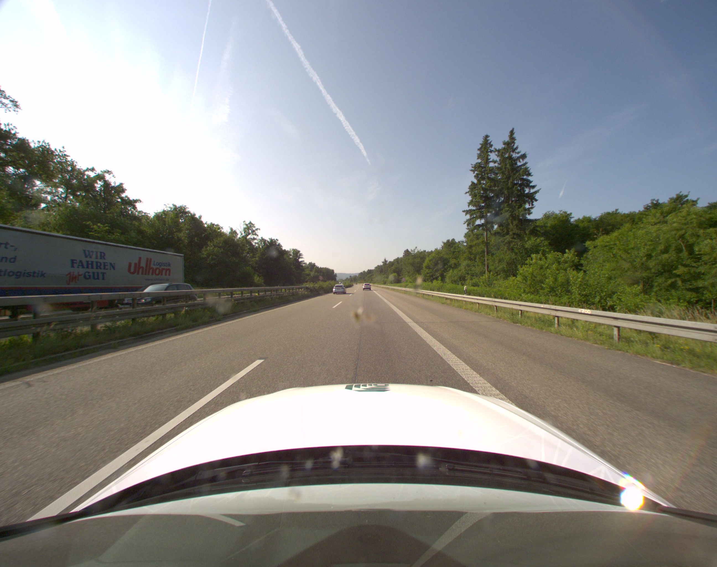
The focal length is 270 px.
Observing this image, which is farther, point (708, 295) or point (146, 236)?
point (146, 236)

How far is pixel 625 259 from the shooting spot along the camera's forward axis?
1360cm

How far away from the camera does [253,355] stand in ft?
19.3

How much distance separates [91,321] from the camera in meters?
7.27

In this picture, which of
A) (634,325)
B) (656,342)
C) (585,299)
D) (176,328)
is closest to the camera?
(634,325)

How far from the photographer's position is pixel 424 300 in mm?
23571

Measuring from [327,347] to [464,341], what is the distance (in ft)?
11.6

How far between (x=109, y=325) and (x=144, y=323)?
1.50m

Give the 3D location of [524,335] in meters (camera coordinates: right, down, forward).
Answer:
(4.61, 1.50, 7.69)

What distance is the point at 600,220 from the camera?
5259 cm

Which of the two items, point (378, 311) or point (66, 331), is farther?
point (378, 311)

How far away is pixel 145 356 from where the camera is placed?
594cm

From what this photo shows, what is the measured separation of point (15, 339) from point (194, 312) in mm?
5171

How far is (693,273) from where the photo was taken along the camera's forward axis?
17.8m

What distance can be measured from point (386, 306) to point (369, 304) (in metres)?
2.28

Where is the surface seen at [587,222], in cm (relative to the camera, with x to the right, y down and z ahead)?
(5325, -1402, 6377)

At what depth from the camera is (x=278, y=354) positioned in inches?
232

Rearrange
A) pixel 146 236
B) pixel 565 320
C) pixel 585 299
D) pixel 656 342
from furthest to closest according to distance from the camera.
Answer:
pixel 146 236 > pixel 585 299 > pixel 565 320 > pixel 656 342

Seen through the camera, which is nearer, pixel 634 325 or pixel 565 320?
pixel 634 325

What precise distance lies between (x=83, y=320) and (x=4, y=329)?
165 centimetres

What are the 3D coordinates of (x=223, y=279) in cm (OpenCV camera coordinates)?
(-3103, -51, 5941)

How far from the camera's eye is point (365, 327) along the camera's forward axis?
9521 mm

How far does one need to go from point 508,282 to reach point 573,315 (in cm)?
1595
